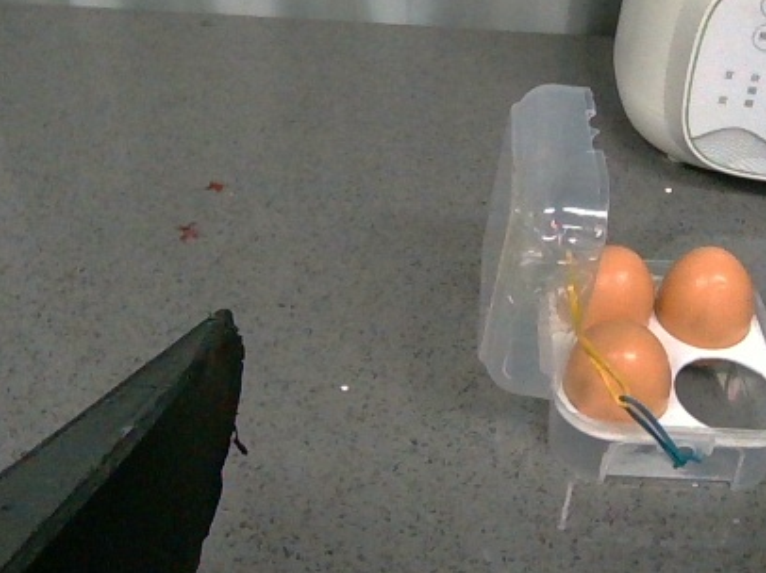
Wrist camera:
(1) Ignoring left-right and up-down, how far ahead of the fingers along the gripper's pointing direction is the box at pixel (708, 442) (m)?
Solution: 0.116
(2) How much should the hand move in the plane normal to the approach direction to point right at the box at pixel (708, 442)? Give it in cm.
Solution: right 7.6, down 15.5
